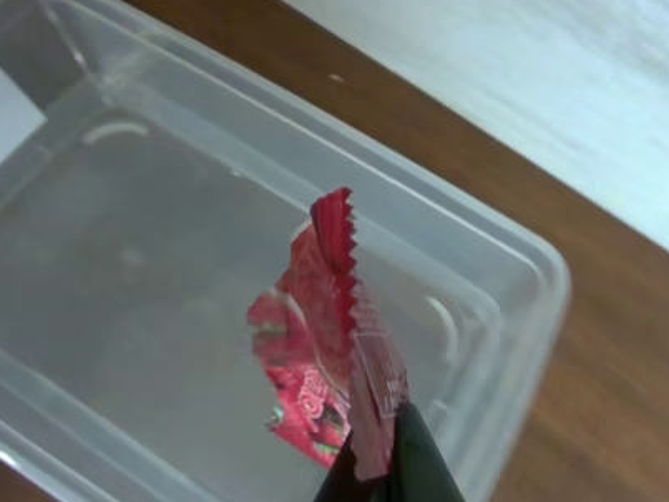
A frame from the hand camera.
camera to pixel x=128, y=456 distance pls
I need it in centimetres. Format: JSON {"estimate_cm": 30.4}
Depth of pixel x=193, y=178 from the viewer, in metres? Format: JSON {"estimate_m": 0.359}
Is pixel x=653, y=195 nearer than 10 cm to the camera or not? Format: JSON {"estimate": false}
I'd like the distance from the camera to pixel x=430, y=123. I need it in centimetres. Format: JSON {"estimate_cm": 38.5}
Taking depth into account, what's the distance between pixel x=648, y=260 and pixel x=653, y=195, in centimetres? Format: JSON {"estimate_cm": 5.0}
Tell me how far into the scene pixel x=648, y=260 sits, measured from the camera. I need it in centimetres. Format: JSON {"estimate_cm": 34.4}
